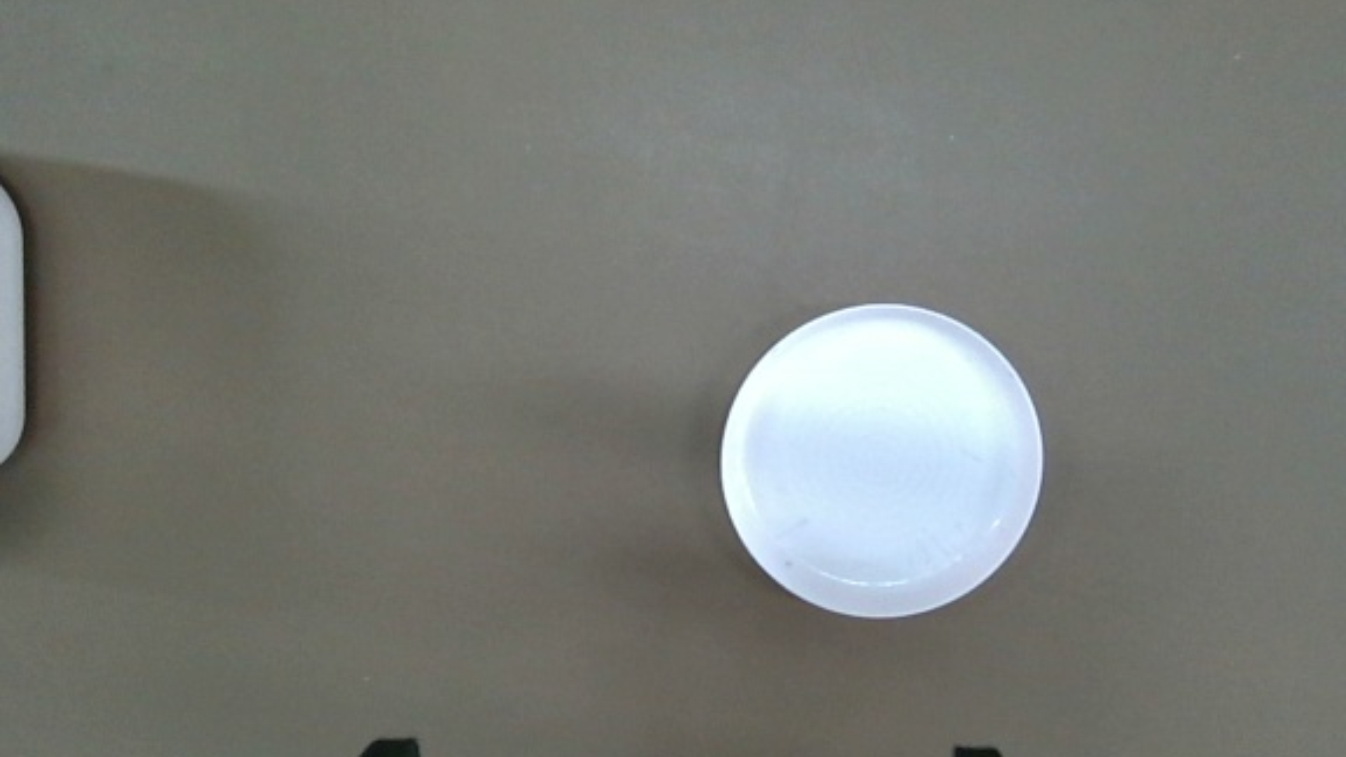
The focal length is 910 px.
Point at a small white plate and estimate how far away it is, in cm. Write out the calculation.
Location: (879, 445)
Edge pixels: (723, 460), (1041, 460)
Size in the image = 1041 - 723 = 318 px
Physical size: about 18.5 cm
Depth = focal length * physical size / size in the image = 910 * 18.5 / 318 = 52.9 cm
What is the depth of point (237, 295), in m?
0.540
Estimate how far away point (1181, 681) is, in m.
0.558
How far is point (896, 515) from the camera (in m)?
0.545
